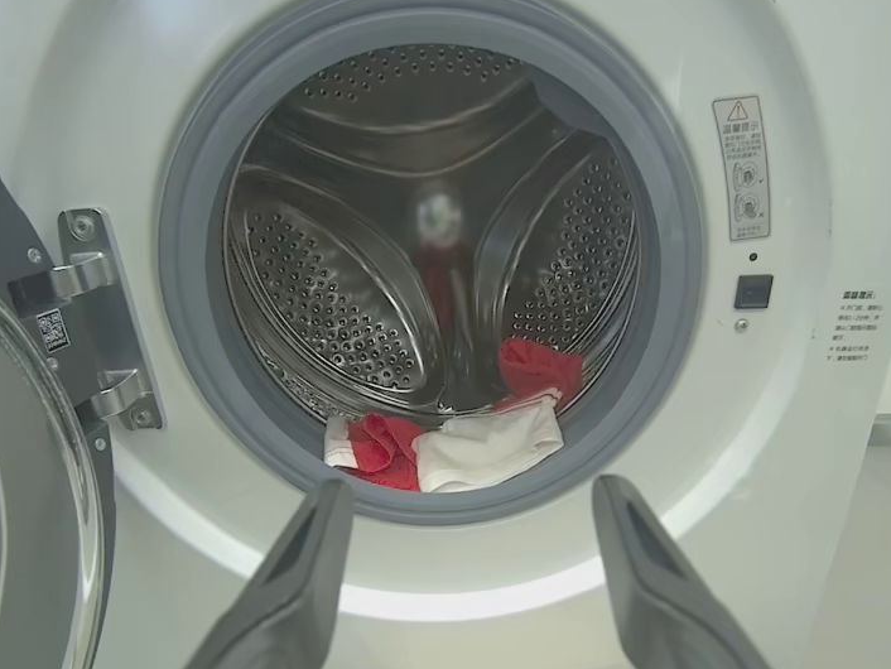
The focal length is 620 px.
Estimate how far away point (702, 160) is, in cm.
35.6
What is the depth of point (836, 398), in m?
0.411
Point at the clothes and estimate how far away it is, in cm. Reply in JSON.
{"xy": [462, 442], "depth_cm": 46.7}
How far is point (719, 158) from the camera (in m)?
0.355
